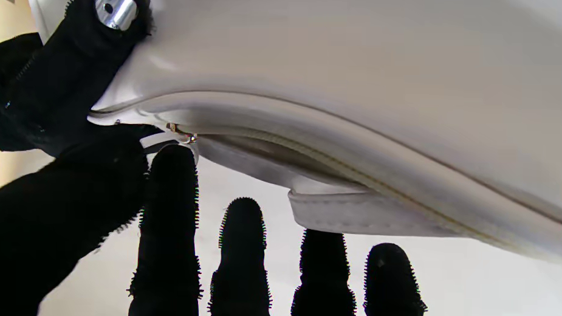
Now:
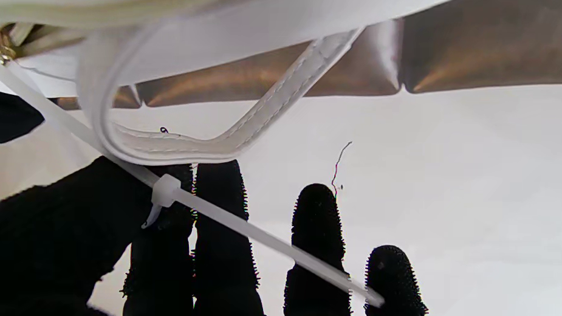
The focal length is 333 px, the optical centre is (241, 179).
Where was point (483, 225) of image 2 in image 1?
out of view
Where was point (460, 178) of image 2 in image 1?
[497, 309]
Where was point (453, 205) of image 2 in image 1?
out of view
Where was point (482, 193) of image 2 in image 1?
out of view
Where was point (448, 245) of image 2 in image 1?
out of view
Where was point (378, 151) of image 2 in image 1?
[422, 254]
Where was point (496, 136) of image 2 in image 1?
[545, 281]
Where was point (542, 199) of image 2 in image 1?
out of view
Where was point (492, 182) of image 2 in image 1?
out of view
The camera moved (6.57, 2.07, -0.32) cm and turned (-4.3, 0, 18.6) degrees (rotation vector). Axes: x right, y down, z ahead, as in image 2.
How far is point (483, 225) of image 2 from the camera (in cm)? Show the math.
Match in image 1: out of view, so can't triangulate
Depth ≈ 39.3 cm
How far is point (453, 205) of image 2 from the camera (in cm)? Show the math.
Match in image 1: out of view, so can't triangulate
Depth ≈ 40.1 cm
